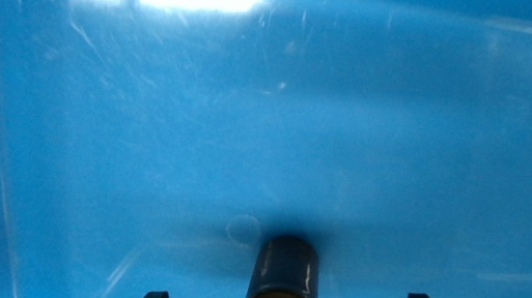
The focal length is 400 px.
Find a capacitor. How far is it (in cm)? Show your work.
Location: (281, 294)
Endpoints: (247, 292), (318, 293)
Apparent span = sqrt((318 - 247)^2 + (293 - 292)^2) = 71 px
Real span ≈ 2.8 cm
Depth = focal length * real span / apparent span = 400 * 2.8 / 71 = 15.8 cm
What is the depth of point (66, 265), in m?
0.20
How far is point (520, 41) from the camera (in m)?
0.16
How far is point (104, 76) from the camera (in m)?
0.17
